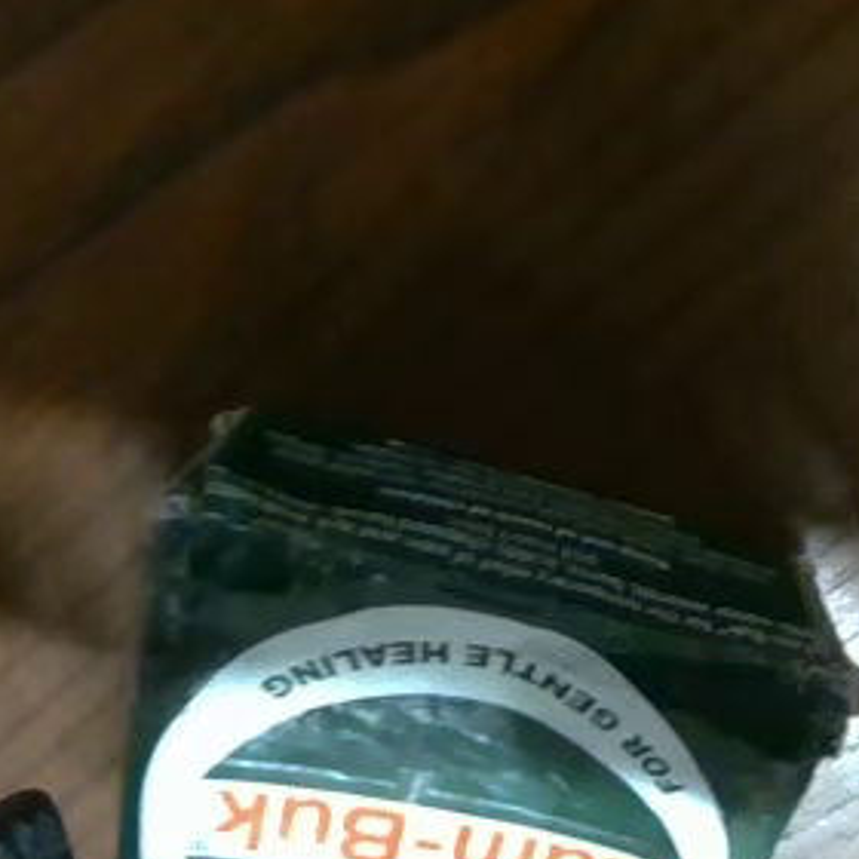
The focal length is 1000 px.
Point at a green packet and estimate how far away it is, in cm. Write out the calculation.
Pixel: (495, 694)
Opposite edges: (138, 692), (782, 835)
Span in pixels = √((782 - 138)² + (835 - 692)²) = 660 px
Physical span ≈ 6.0 cm
Depth = focal length × physical span / span in pixels = 1000 × 6.0 / 660 = 9.1 cm
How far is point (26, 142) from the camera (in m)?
0.093
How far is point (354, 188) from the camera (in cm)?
9.4
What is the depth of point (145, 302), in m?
0.099
